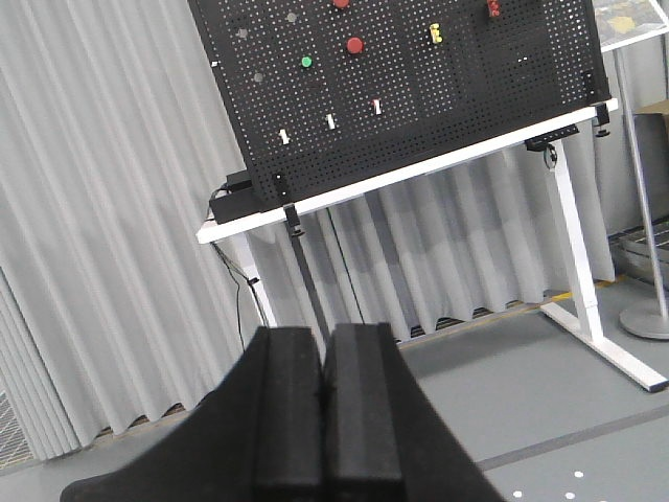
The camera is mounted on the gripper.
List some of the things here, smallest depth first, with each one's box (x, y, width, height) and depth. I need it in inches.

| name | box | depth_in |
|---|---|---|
| red knob | [347, 37, 18, 17] | 50.6 |
| yellow peg | [430, 23, 13, 22] | 51.7 |
| black perforated board | [189, 0, 421, 209] | 52.1 |
| black clamp | [273, 173, 32, 64] | 52.6 |
| black clamp | [593, 102, 17, 36] | 53.7 |
| metal stand | [230, 233, 49, 94] | 63.3 |
| metal stand | [541, 140, 128, 252] | 70.6 |
| metal stand | [614, 49, 55, 291] | 71.6 |
| grey corrugated curtain | [0, 0, 635, 457] | 78.7 |

